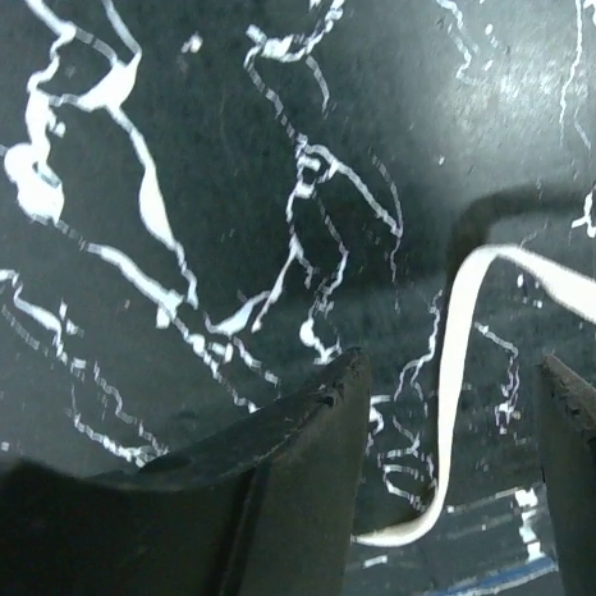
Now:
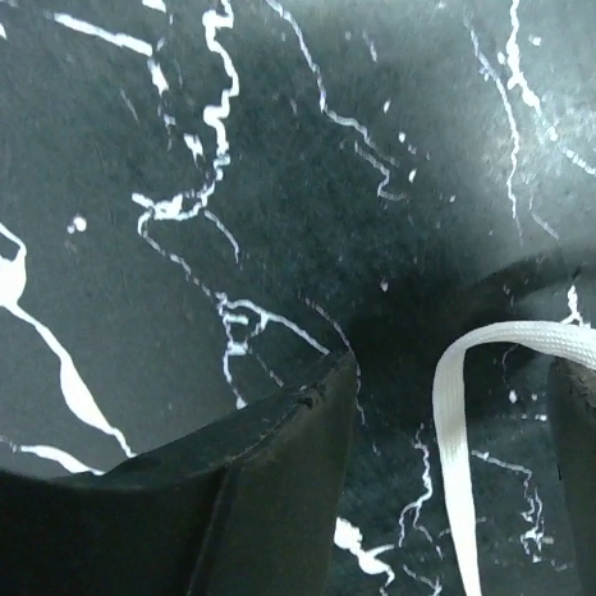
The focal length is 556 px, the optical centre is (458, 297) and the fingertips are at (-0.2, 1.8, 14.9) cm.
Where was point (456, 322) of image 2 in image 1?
[491, 204]
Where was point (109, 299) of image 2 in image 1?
[203, 121]
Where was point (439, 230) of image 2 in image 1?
[498, 119]
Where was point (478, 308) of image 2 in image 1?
[512, 196]
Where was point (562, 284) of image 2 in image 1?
[583, 188]
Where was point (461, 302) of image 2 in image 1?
[499, 187]
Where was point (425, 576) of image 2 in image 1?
[408, 429]
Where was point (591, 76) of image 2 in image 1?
out of view
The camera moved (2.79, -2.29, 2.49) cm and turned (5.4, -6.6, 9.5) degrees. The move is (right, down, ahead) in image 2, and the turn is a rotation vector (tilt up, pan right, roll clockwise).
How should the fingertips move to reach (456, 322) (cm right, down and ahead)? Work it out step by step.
In image 1: (491, 204)
Lens distortion: small
Without the rotation = (491, 204) rotated by (-5.4, 6.6, -9.5) degrees = (543, 247)
Parallax in x = 543 - 456 = 87 px
Pixels from centre = 543 - 458 = 85 px
Depth = (focal length * move right - pixels from centre * move ahead) / parallax = (556 * 2.79 - 85 * 2.49) / 87 = (1551.24 - 211.65) / 87 = 1339.59 / 87 = 15.4 cm
Right of the camera = (x - centre x) * depth / focal length = (456 - 458) * 15.4 / 556 = -0.1 cm
Down from the camera = (y - centre y) * depth / focal length = (322 - 297) * 15.4 / 556 = 0.7 cm
Offset = (right, down, depth) - fingertips = (-0.1, 0.7, 15.4) - (-0.2, 1.8, 14.9) = (0.1, -1.1, 0.5) cm
Would closing now pinch that exact spot? maybe
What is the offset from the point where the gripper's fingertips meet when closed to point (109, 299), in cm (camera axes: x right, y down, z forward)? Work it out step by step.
In image 1: (203, 121)
Lens distortion: small
Without the rotation = (203, 121) rotated by (-5.4, 6.6, -9.5) degrees = (262, 220)
Parallax in x = 262 - 109 = 153 px
Pixels from centre = 262 - 458 = -196 px
Depth = (focal length * move right - pixels from centre * move ahead) / parallax = (556 * 2.79 - (-196) * 2.49) / 153 = (1551.24 - (-488.04)) / 153 = 2039.28 / 153 = 13.3 cm
Right of the camera ≈ -8.5 cm
Down from the camera ≈ 0.1 cm
Offset = (right, down, depth) - fingertips = (-8.5, 0.1, 13.3) - (-0.2, 1.8, 14.9) = (-8.3, -1.7, -1.6) cm
Would closing now pinch that exact spot? no
